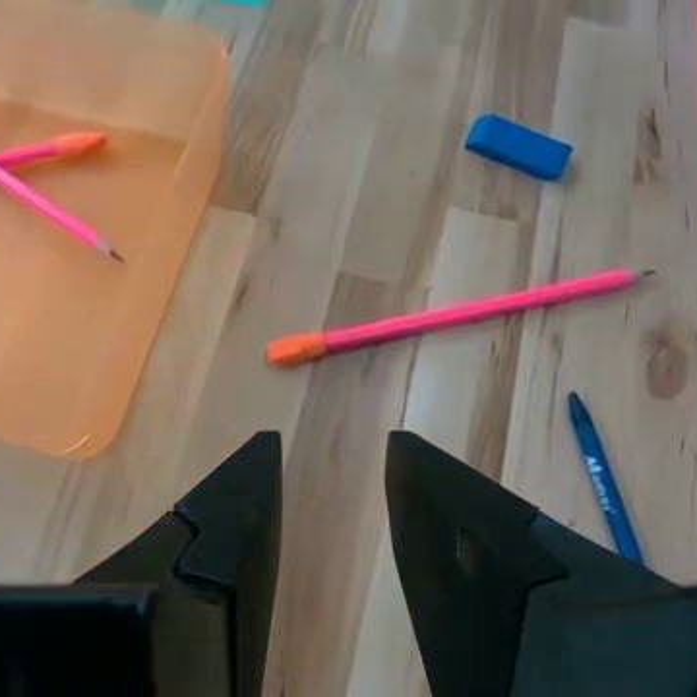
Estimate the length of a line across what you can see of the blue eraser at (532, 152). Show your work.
Physical size: about 5.2 cm
Edges: (469, 128), (568, 167)
Size in pixels = sqrt((568 - 469)^2 + (167 - 128)^2) = 106 px
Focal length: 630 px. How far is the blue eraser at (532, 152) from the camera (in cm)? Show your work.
Distance = focal length * physical size / size in pixels = 630 * 5.2 / 106 = 30.9 cm
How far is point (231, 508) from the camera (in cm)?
7.5
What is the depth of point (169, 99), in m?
0.322
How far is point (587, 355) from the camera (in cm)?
27.7
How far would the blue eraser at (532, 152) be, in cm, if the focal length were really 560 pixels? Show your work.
Distance = focal length * physical size / size in pixels = 560 * 5.2 / 106 = 27.5 cm
